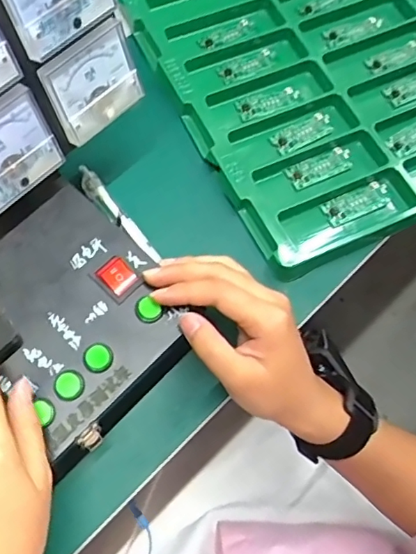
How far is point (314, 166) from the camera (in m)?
0.43
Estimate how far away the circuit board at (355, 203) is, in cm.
42.0
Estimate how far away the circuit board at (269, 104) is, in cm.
46.2
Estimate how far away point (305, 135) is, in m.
0.45
